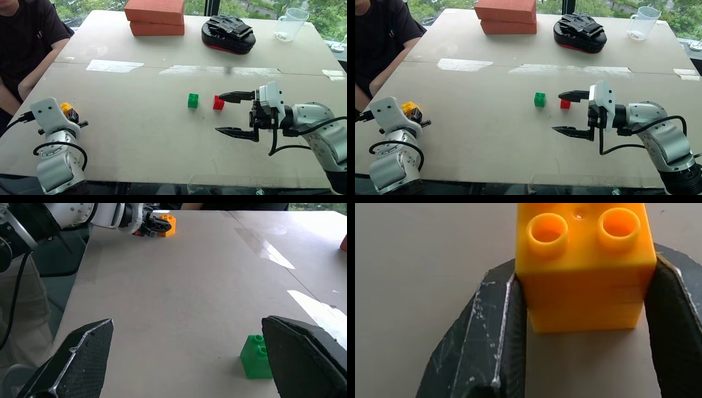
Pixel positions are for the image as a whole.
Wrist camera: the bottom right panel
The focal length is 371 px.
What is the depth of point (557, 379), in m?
0.096
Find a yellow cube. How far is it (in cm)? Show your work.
Location: (581, 246)
Edge pixels: (516, 249), (652, 242)
Apparent span = √((652 - 516)² + (249 - 242)²) = 136 px
True span ≈ 3.1 cm
Depth = focal length × true span / apparent span = 371 × 3.1 / 136 = 8.5 cm
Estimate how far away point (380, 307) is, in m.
0.117
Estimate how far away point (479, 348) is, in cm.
6.4
